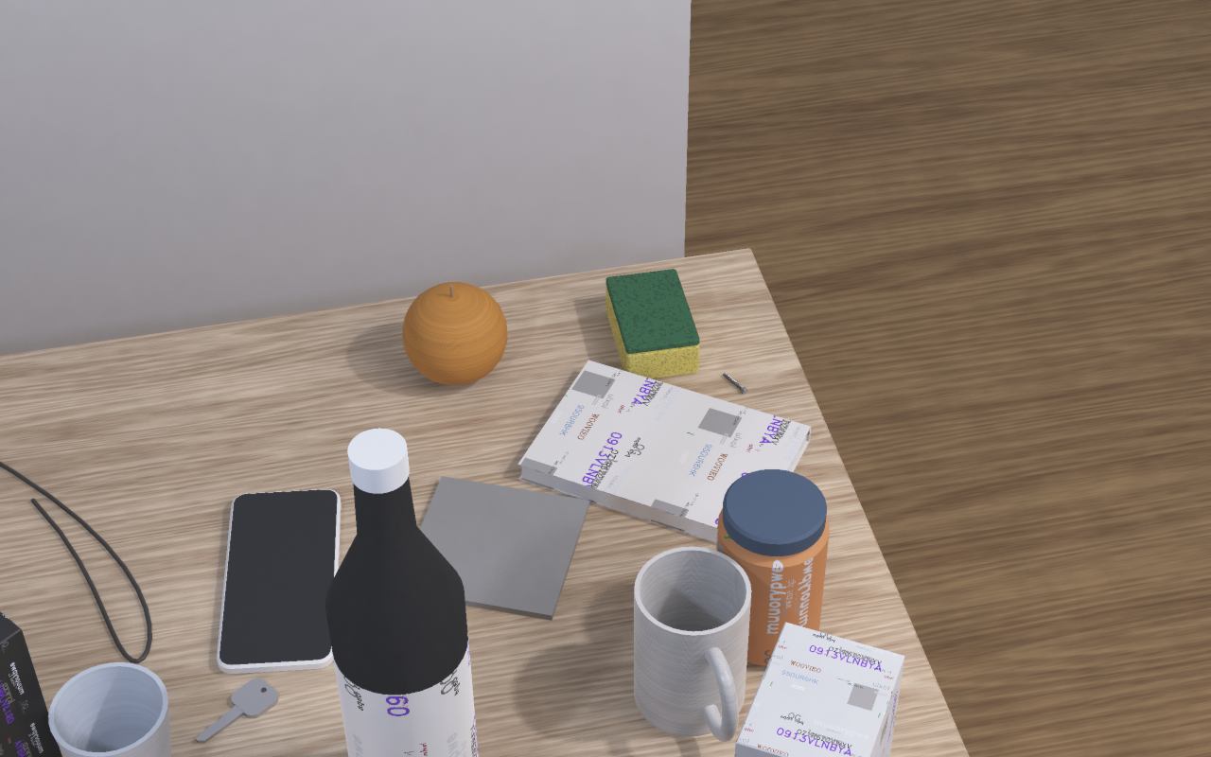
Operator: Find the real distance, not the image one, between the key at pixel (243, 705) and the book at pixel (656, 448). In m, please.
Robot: 0.34
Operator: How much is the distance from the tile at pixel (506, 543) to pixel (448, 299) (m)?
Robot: 0.20
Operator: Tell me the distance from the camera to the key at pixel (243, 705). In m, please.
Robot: 1.26
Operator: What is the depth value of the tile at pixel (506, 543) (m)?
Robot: 1.36
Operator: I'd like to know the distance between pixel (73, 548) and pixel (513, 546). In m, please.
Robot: 0.30
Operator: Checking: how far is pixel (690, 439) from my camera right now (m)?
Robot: 1.41
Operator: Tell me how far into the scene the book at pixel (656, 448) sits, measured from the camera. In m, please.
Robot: 1.41
